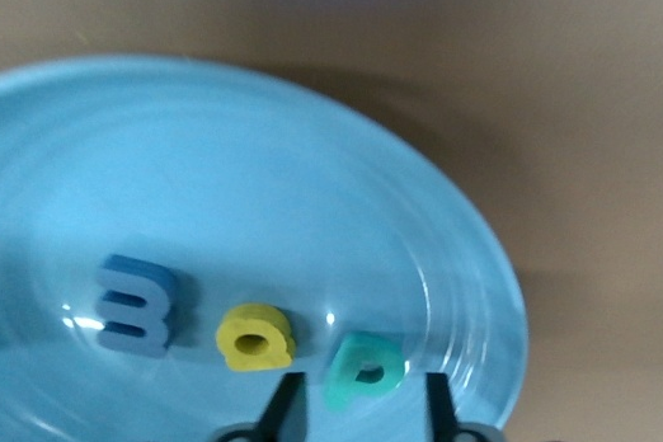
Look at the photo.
how much to move the arm left or right and up or down so it lines up with the blue plate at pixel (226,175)
(Unit: m) No need to be exact. -> 0.04 metres to the left and 0.07 metres up.
